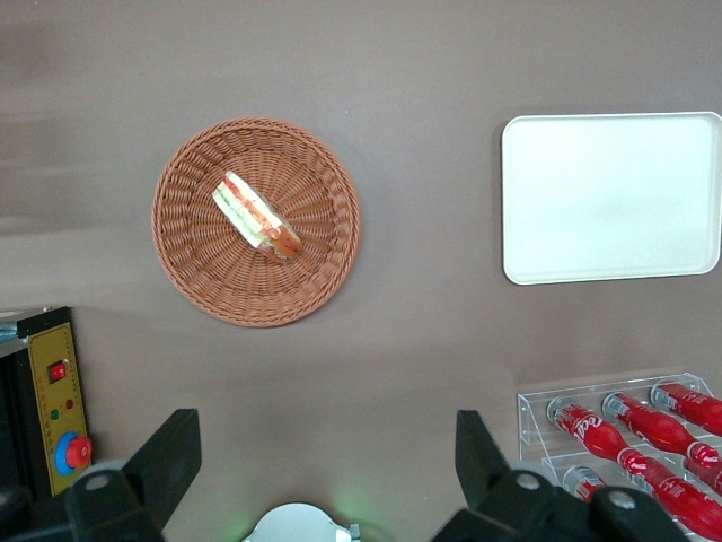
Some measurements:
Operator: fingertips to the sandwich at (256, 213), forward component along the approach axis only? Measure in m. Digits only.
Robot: 0.423
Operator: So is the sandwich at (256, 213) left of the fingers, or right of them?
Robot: left
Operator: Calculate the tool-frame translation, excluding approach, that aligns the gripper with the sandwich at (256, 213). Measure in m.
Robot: left: 0.125, then up: 0.065
